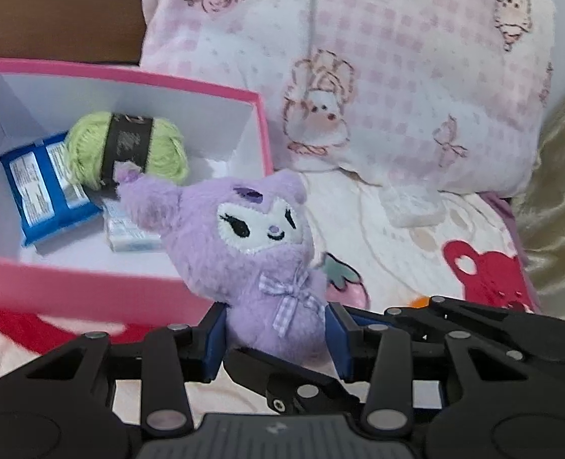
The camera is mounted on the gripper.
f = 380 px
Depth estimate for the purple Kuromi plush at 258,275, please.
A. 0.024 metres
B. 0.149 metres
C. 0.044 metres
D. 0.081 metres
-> B
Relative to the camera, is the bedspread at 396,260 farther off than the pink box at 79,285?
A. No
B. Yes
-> B
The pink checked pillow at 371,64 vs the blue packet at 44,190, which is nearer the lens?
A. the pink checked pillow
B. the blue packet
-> B
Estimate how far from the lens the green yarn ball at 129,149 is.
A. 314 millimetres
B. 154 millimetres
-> A
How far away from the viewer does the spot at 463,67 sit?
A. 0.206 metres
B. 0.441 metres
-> B
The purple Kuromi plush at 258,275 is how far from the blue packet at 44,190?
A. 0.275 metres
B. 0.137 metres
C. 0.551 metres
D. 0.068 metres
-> A
